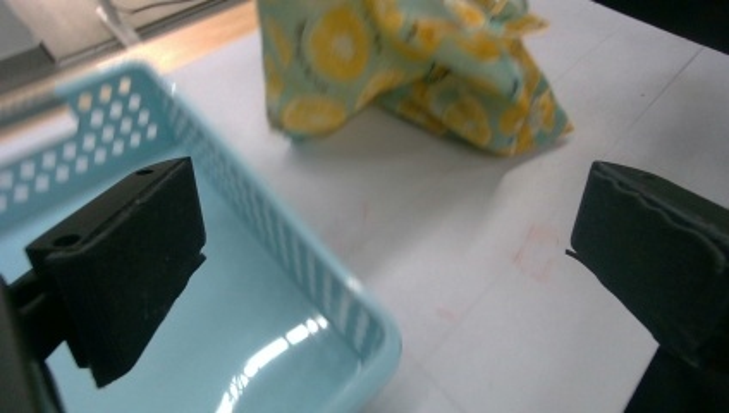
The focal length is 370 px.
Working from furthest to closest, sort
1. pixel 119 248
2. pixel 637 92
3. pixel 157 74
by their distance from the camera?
pixel 637 92 > pixel 157 74 > pixel 119 248

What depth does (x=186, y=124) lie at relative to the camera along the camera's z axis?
0.918ft

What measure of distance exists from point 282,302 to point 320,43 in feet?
0.650

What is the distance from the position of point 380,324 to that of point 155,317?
5.07 inches

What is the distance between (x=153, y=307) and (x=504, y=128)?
0.324 meters

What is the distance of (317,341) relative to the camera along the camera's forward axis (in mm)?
252

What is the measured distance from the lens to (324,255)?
20.1 cm

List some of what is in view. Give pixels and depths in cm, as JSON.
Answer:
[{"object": "cloth", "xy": [413, 71], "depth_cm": 31.7}]

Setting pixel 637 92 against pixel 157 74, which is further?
pixel 637 92

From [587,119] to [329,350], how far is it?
35.1cm

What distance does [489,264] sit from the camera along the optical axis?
0.295 m

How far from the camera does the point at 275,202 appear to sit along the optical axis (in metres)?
0.217

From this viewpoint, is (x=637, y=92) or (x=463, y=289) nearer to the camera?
(x=463, y=289)

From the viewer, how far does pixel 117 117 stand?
0.967 feet

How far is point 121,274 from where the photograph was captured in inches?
2.39

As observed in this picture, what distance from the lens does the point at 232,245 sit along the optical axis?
0.290 m

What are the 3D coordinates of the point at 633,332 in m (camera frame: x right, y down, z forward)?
(0.195, 0.092, 0.269)

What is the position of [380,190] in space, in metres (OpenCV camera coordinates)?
(0.014, -0.015, 0.330)
